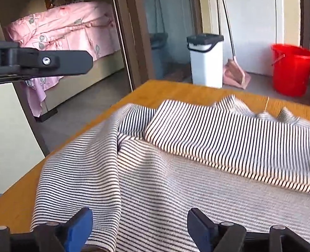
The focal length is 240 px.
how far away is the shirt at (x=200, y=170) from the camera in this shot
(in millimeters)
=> ~250 millimeters
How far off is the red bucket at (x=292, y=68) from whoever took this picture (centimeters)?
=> ~138 centimeters
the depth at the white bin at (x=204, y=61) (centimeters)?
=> ~148 centimeters
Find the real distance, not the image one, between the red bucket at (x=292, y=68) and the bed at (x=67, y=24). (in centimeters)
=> ~152 centimeters
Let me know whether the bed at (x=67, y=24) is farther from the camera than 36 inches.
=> yep
